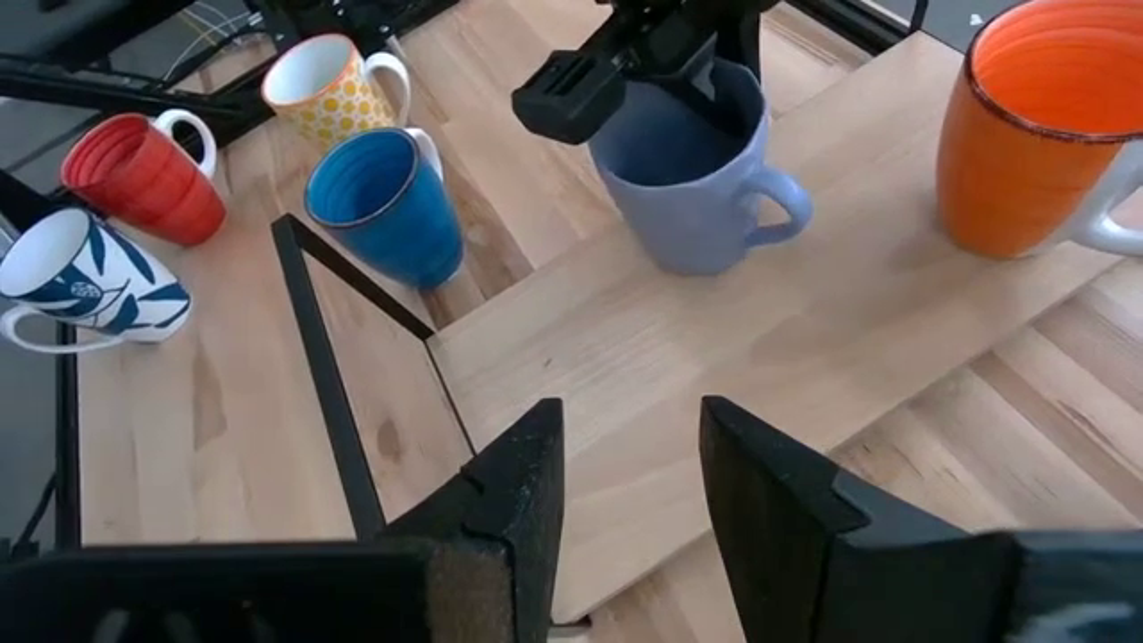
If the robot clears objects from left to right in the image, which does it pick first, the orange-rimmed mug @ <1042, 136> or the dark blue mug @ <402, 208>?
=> the dark blue mug
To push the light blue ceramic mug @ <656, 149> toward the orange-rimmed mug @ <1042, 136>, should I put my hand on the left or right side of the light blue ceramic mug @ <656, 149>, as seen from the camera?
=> left
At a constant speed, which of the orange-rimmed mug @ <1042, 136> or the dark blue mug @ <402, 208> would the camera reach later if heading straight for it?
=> the dark blue mug
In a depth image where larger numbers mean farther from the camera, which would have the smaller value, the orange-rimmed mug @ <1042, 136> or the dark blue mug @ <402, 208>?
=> the orange-rimmed mug
